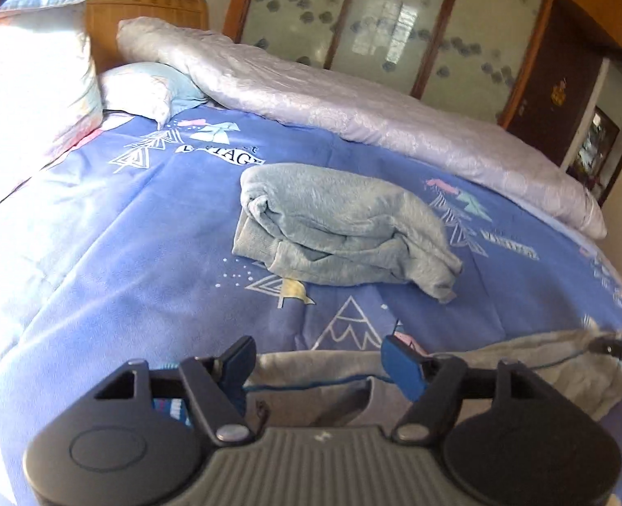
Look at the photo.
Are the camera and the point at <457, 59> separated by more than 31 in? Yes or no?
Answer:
Yes
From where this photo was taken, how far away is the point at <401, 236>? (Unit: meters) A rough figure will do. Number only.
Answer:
0.35
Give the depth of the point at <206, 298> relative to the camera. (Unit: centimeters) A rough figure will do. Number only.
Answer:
26
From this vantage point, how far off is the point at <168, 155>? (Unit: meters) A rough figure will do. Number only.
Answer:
0.46
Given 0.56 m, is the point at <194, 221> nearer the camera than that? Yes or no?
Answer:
Yes
